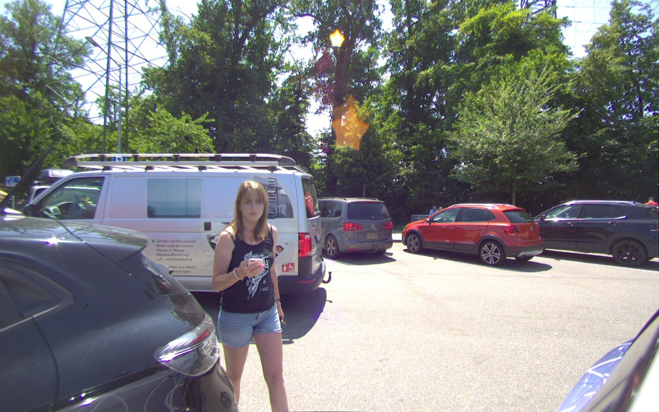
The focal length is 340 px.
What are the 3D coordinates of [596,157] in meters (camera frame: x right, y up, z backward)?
(16.38, 2.58, -20.61)

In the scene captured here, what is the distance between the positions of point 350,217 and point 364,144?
10528mm

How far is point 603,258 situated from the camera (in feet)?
30.1

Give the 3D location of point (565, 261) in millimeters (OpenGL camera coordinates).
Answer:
(6166, -1462, -8743)

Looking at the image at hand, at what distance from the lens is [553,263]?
839 cm

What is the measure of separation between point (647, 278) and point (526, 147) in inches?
416

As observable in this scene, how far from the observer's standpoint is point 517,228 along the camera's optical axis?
801cm

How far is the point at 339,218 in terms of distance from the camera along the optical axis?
9.06m

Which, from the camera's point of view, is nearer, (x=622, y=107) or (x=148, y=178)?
(x=148, y=178)

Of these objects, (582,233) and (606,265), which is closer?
(606,265)

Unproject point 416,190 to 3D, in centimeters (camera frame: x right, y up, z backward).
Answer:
(653, 80, -2448)

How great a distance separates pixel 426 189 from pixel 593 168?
9.51 metres

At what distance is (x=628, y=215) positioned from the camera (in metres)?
8.54

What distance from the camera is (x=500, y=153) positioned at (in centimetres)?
1925

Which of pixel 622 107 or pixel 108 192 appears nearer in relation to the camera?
pixel 108 192

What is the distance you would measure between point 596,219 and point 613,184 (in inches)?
529

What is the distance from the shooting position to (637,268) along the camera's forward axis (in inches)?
309

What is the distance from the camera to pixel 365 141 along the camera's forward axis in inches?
689

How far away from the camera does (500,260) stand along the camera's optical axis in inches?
320

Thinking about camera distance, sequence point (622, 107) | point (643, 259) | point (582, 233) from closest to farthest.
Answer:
point (643, 259)
point (582, 233)
point (622, 107)

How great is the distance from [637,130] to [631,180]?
9.25 feet

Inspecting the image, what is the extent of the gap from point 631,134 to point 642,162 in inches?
69.3

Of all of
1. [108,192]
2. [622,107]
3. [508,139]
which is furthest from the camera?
[622,107]
